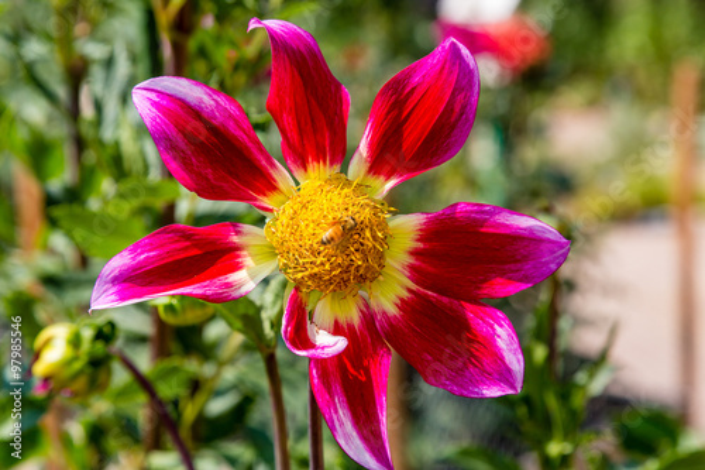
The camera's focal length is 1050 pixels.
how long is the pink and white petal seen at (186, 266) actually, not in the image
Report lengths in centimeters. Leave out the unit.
4.7

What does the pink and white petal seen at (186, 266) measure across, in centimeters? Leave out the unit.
1.9

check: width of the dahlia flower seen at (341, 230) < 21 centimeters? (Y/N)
Y

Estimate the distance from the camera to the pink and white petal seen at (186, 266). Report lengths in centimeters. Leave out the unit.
27.2

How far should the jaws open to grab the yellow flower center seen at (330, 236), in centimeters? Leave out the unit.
3.1

